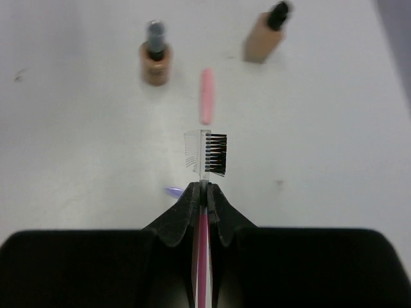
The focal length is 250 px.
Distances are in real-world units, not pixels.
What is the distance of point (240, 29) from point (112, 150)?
0.26 meters

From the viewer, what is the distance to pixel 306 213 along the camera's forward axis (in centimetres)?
34.7

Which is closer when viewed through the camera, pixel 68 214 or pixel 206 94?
pixel 68 214

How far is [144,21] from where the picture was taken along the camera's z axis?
0.35m

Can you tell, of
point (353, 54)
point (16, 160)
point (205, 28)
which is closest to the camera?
point (16, 160)

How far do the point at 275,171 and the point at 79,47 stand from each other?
12.15 inches

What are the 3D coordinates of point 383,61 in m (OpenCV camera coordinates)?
(0.304, -0.155, 0.422)

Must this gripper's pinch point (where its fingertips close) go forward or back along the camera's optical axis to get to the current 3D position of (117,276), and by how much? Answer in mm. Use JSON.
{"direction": "back", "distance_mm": 114}

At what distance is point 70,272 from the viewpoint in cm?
3.0

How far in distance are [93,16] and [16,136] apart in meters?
0.18

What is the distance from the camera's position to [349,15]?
1.396 ft

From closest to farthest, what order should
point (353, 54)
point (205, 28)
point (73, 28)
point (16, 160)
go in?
point (16, 160), point (73, 28), point (205, 28), point (353, 54)

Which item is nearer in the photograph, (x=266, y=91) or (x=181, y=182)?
(x=181, y=182)

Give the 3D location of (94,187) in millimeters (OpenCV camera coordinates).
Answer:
(-129, 41, 300)

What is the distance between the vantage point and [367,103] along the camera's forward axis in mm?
400

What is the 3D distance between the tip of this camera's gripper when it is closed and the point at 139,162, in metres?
0.18

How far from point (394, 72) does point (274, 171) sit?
291mm

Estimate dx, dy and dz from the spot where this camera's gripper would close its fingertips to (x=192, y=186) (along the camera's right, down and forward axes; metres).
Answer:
(-0.006, -0.003, -0.013)

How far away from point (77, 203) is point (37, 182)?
0.05m

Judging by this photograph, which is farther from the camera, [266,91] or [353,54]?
[353,54]

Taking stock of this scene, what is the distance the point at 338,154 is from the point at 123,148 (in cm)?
30.4

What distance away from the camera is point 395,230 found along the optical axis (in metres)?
0.37

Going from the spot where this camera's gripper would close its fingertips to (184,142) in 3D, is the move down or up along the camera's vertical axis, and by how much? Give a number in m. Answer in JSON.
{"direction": "up", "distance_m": 0.035}

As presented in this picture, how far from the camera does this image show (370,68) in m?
0.41

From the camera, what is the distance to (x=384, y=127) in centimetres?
39.9

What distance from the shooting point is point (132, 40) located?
1.122ft

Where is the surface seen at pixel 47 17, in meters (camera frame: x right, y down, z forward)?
(-0.202, -0.176, 0.325)
